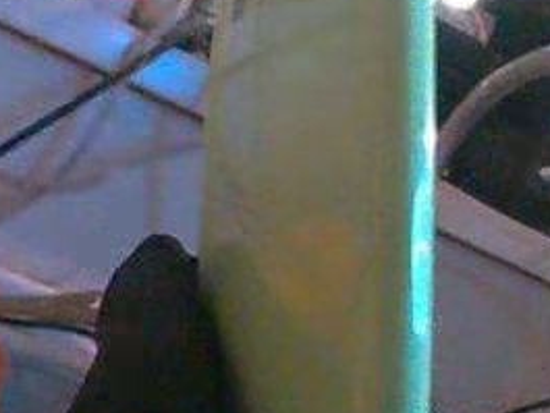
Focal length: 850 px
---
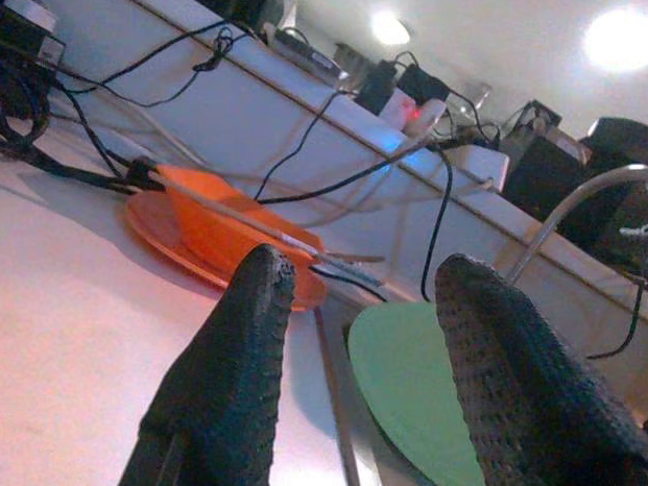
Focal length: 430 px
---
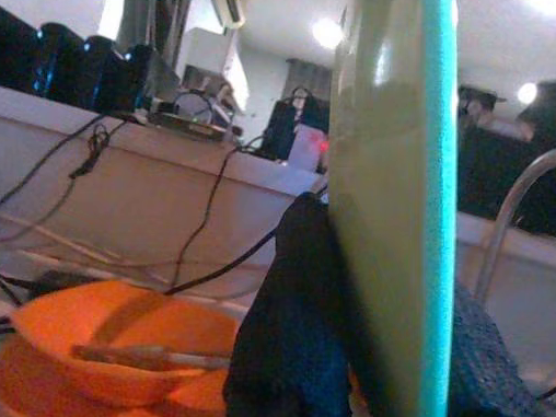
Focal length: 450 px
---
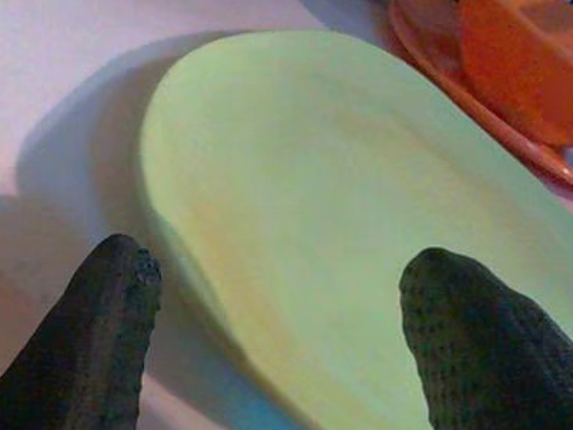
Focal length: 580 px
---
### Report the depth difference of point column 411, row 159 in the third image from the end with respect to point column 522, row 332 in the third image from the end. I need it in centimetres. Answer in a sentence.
Point column 411, row 159 in the third image from the end is farther by 53.4 cm.

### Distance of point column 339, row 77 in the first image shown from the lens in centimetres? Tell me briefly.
6.5 cm from the camera.

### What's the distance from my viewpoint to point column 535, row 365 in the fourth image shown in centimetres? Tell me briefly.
7.0 cm from the camera.

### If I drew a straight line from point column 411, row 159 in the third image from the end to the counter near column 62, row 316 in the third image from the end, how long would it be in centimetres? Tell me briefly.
48.9 cm or so.

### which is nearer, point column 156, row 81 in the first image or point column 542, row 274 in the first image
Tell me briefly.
Should be point column 156, row 81 in the first image.

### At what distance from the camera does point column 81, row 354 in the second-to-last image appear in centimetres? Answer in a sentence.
It's roughly 40.2 cm from the lens.

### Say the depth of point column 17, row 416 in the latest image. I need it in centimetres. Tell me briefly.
Approximately 5.8 cm.

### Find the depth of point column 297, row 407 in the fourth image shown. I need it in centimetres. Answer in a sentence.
It's 12.3 cm away.

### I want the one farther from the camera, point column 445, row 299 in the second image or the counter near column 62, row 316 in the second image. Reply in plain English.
Probably the counter near column 62, row 316 in the second image.

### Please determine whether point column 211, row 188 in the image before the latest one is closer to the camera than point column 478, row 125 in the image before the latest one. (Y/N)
Y

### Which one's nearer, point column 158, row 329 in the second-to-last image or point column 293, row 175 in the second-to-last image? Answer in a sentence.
Point column 158, row 329 in the second-to-last image sits closer.

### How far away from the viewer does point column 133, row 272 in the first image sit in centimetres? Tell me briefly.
Somewhere near 8.9 cm.

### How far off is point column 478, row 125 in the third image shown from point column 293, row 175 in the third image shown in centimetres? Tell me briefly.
Close to 32.8 cm.

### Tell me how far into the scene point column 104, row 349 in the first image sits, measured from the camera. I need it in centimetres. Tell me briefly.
About 7.4 cm from the camera.

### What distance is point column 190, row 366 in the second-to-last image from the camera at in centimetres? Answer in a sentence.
The depth is 37.0 cm.

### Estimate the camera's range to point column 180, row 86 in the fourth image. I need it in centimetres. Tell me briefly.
Looks like 18.2 cm.

